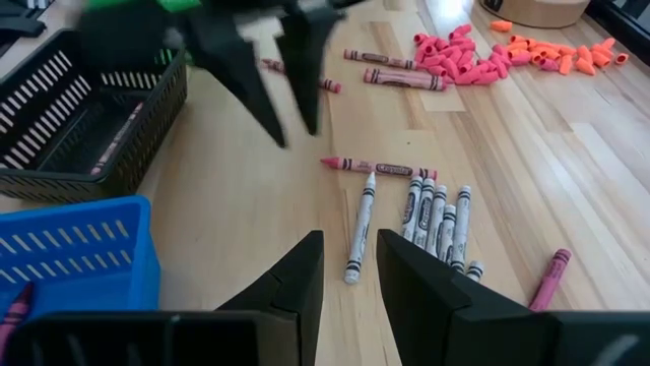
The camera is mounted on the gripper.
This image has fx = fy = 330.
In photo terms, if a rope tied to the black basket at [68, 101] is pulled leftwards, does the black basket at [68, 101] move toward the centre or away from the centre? away from the centre
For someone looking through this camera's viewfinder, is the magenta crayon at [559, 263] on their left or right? right
